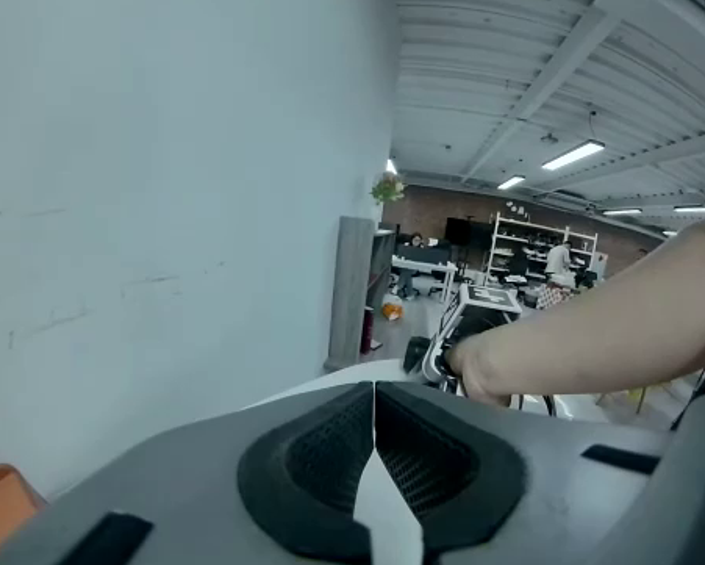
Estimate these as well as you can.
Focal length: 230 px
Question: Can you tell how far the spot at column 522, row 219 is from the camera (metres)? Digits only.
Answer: 4.149

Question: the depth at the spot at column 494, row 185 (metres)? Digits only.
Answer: 4.140

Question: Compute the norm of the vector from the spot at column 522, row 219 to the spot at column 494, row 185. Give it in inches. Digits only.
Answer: 38.2

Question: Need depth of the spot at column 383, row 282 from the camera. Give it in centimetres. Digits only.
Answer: 161.0

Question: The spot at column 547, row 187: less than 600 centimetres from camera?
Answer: yes

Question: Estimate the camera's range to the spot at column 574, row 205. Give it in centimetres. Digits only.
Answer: 366.5

